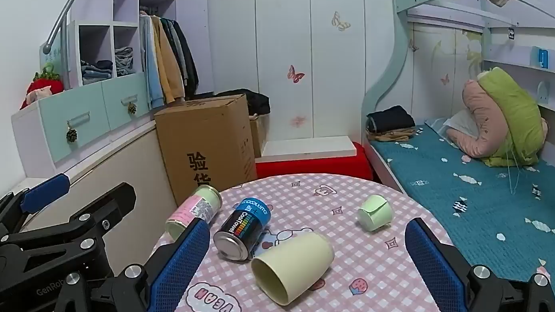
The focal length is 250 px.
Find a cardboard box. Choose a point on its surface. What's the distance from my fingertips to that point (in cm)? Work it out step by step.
Where the fingertips would meet: pixel (309, 218), depth ≈ 12.9 cm
Cardboard box: pixel (259, 122), depth ≈ 162.7 cm
Ahead = object depth − fingertip depth = 162.7 − 12.9 = 149.8 cm
Right of the fingertips ≈ -32.7 cm
Down from the fingertips ≈ -22.1 cm
Distance = √(ahead² + right² + down²) = √(149.8² + (-32.7)² + (-22.1)²) = 154.9 cm
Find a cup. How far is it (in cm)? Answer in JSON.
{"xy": [290, 267], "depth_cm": 28.4}
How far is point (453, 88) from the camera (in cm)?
178.1
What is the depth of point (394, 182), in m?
1.23
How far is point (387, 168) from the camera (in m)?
1.34
